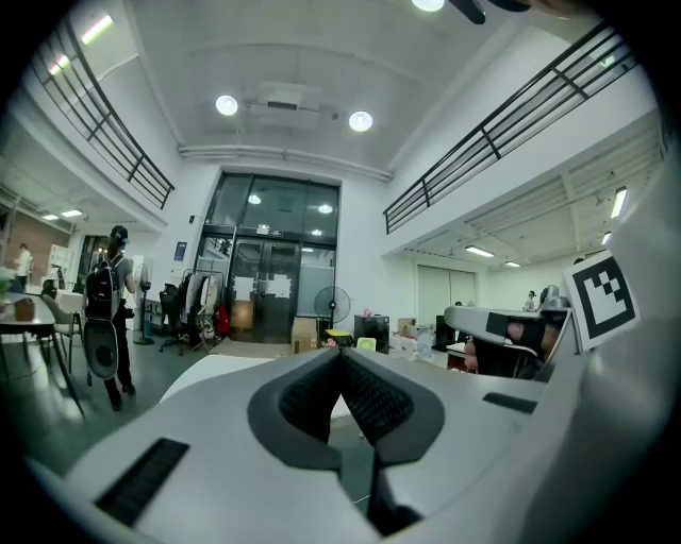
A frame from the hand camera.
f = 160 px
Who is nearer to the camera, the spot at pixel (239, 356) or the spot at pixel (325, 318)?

Looks like the spot at pixel (239, 356).

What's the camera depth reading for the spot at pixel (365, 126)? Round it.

The spot at pixel (365, 126) sits about 3.4 m away.

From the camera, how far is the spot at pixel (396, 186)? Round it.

Roughly 4.6 m.

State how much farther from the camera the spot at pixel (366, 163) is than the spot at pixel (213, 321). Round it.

About 1.7 m.

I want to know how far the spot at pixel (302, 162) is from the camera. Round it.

Around 4.5 m.

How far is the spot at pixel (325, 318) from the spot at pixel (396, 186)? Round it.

About 4.5 m, straight-line.

